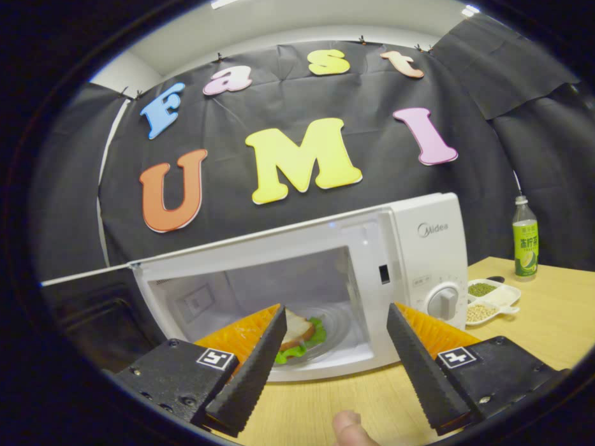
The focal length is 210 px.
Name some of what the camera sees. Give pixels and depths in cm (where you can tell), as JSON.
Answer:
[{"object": "white microwave", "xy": [430, 249], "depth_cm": 15.8}, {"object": "sandwich", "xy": [297, 328], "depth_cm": 26.9}, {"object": "wooden table", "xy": [557, 319]}]

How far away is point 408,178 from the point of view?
56.9 centimetres

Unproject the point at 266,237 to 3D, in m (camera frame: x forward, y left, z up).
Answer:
(0.204, 0.031, -0.017)

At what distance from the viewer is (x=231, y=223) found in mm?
601

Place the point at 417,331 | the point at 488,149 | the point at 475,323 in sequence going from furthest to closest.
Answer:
1. the point at 488,149
2. the point at 475,323
3. the point at 417,331

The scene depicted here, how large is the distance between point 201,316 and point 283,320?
0.296 m

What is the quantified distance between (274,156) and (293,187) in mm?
137

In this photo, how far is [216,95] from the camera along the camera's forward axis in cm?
65.8

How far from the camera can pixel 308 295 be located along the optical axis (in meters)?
0.442

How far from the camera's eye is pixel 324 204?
0.597 metres

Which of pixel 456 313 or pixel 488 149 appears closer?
pixel 456 313

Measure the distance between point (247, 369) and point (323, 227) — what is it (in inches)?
6.24

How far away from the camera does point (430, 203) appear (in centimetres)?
15.9

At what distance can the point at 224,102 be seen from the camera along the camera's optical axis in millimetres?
653

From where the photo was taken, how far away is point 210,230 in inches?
23.49

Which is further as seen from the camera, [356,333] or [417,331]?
[356,333]

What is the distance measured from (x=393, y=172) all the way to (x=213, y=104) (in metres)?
0.765

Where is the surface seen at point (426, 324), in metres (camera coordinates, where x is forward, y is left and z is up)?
(0.089, -0.074, -0.070)
